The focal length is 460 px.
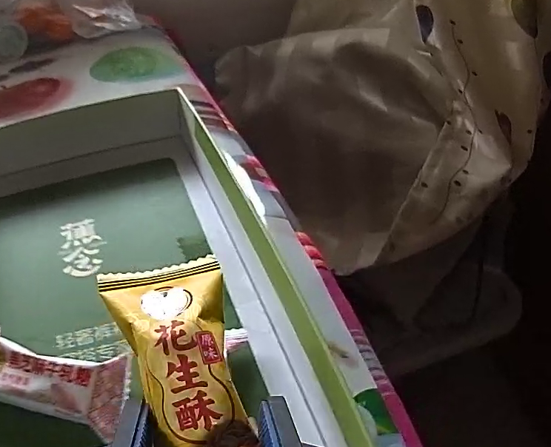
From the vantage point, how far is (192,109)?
241 mm

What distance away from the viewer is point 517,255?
68.2cm

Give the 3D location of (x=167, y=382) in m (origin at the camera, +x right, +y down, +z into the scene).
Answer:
(-0.027, 0.039, 0.106)

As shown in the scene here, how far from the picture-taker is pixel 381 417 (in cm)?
15.7

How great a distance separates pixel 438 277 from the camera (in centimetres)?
58.7

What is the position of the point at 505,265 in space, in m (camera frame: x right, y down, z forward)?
(0.347, 0.050, 0.620)

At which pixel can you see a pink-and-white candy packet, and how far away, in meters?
[44, 381], 0.131 meters

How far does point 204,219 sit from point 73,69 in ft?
0.898

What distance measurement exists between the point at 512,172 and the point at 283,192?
29.4 centimetres

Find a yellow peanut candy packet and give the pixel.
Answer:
(184, 367)

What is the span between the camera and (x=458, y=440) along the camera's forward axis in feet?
2.287

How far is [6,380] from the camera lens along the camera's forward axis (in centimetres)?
13.1

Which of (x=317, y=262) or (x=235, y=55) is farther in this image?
(x=235, y=55)

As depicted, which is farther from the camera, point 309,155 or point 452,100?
point 309,155

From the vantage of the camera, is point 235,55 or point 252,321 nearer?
point 252,321

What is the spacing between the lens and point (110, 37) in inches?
18.13

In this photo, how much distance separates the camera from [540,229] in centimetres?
69.1

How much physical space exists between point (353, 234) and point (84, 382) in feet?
1.453

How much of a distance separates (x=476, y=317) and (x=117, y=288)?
2.003 ft
